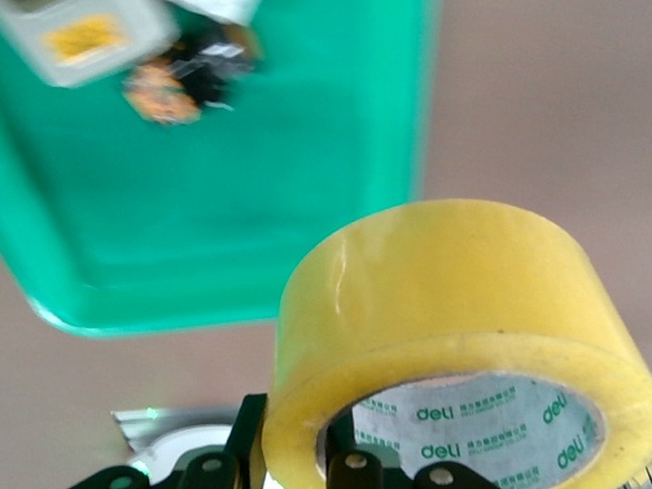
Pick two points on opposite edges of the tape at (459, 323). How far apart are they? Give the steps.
Actual size ≈ 8.7 cm
Edge pixels: (276, 351), (643, 361)
Size in pixels = √((643 − 276)² + (361 − 351)²) = 367 px
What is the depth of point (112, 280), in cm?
37.8
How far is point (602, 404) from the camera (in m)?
0.117
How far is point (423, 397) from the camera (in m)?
0.188
